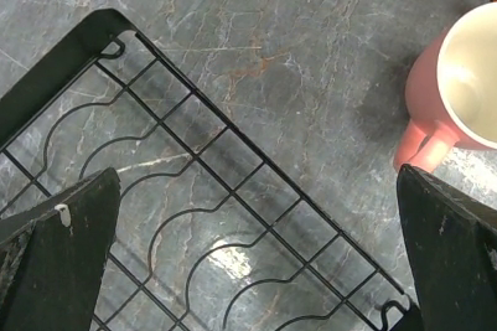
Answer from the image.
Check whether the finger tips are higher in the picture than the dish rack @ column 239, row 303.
yes
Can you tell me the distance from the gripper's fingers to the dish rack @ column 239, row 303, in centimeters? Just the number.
23.1
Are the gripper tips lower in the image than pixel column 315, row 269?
no
